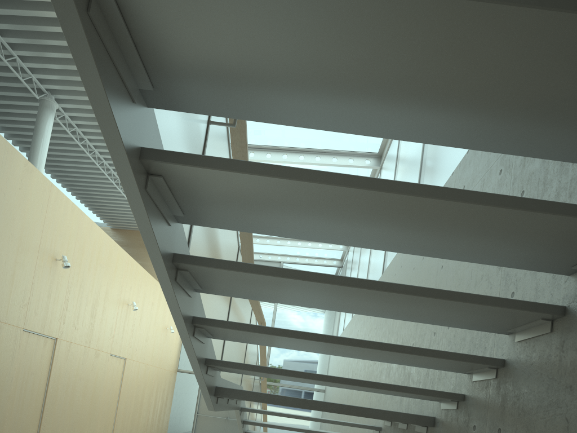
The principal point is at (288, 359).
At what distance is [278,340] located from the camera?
2452mm

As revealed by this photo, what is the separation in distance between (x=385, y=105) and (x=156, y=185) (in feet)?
2.40

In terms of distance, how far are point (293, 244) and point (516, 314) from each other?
40.4ft

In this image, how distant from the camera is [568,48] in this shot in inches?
38.3

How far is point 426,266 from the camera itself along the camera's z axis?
411 cm

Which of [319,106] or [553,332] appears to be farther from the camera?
[553,332]

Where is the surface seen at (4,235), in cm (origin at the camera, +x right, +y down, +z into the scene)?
(-343, -150, 578)

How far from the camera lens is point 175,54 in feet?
3.78

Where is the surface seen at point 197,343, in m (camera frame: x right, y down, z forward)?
(-0.48, -0.09, 2.51)

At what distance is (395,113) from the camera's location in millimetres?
1254

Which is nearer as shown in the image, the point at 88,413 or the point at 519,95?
the point at 519,95

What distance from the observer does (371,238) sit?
1.73 metres

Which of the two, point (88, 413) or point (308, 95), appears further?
point (88, 413)

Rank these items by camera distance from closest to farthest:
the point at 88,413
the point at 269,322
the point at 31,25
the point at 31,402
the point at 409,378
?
the point at 409,378 < the point at 31,25 < the point at 31,402 < the point at 88,413 < the point at 269,322

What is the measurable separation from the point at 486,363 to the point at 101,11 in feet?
6.54

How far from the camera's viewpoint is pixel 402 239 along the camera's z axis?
170 centimetres

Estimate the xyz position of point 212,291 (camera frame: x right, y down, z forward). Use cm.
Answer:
(-36, -32, 226)

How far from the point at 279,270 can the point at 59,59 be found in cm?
602

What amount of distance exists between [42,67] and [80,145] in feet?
5.43

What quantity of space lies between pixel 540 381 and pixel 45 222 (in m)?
6.72

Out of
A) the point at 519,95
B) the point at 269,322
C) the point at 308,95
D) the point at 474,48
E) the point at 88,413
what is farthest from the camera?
the point at 269,322

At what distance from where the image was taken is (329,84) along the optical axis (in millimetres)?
1179

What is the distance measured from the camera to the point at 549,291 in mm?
1961
